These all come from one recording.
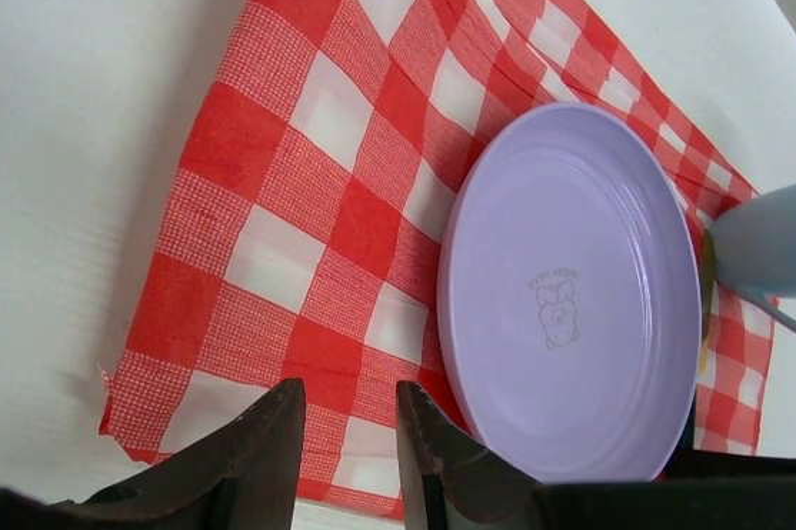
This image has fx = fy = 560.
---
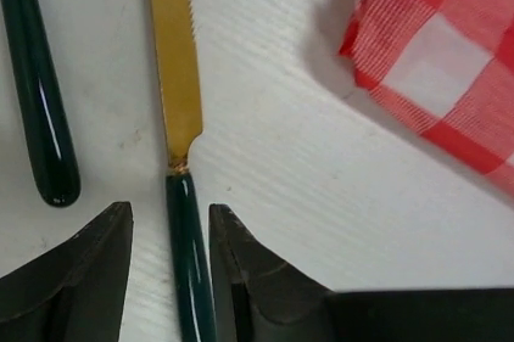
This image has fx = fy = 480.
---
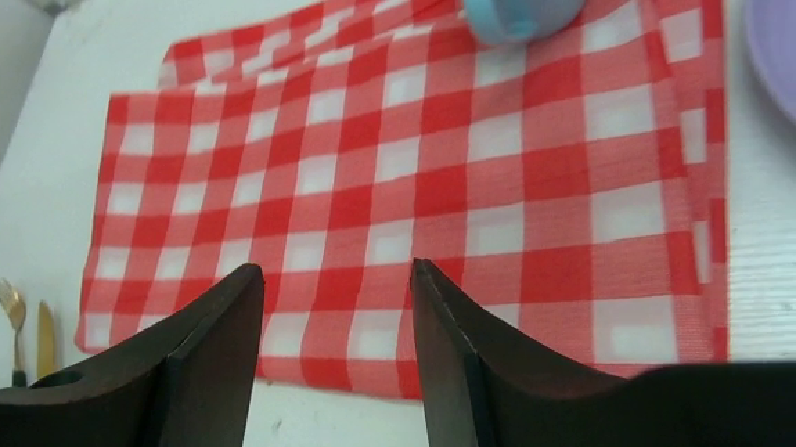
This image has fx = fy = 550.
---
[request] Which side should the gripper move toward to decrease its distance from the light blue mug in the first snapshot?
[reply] Right.
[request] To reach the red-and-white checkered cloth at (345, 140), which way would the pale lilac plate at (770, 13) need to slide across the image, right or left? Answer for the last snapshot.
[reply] Left.
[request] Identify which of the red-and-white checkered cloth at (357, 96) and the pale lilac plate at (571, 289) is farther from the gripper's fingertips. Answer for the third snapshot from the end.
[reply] The pale lilac plate.
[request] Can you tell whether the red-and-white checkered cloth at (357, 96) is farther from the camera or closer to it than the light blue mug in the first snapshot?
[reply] Closer.
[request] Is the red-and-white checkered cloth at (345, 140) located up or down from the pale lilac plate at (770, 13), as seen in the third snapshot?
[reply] Down.
